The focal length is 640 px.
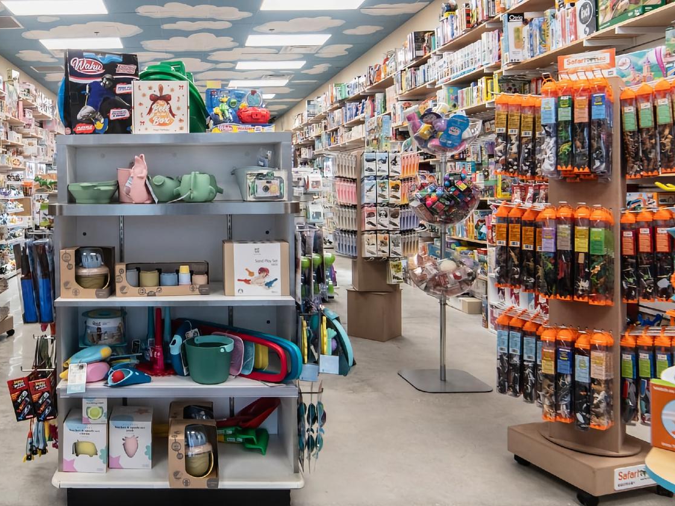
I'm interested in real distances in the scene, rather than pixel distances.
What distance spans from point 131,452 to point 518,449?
1.72m

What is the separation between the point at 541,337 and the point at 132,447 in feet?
5.65

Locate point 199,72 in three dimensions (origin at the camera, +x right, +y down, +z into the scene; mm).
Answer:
(-2842, -3724, 13162)

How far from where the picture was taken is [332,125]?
40.8 feet

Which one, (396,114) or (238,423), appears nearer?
(238,423)

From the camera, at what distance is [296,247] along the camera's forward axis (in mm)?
2519

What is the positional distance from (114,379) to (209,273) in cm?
62

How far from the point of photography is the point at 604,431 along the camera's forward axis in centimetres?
273

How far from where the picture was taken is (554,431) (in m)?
2.89

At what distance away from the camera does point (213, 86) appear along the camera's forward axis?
270 centimetres

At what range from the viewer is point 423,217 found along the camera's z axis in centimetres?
416

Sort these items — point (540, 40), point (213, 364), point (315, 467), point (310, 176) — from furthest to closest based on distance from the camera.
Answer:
point (310, 176)
point (540, 40)
point (315, 467)
point (213, 364)

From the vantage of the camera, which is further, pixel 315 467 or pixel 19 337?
pixel 19 337

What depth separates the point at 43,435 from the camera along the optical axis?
2563 mm

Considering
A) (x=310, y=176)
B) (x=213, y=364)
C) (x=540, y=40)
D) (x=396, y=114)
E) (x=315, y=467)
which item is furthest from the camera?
(x=396, y=114)

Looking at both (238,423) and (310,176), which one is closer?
(238,423)

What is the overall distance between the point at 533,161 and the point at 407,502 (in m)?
1.53

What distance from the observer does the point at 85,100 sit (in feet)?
7.90

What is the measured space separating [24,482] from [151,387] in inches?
36.3

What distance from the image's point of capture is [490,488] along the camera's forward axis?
2.74 metres

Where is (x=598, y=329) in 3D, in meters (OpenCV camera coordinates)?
(1.10, 0.32, 2.73)

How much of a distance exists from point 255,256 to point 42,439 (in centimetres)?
116

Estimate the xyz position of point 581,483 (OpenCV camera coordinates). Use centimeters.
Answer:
(100, 94, 263)
